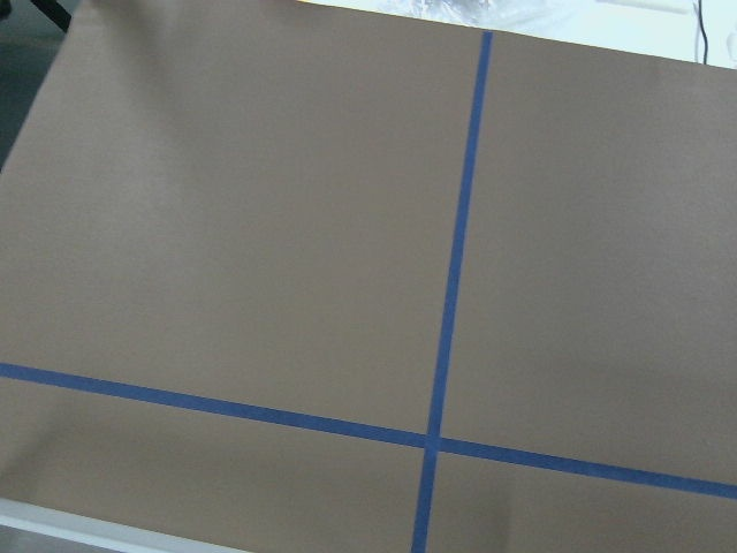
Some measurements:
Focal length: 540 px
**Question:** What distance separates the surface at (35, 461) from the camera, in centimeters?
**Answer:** 38.2

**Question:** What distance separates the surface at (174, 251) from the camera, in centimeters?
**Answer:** 43.9

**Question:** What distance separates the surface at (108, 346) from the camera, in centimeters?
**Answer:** 41.1

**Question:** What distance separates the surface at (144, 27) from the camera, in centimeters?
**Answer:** 51.5

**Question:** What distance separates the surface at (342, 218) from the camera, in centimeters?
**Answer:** 45.3

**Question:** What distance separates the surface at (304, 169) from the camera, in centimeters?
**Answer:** 46.8

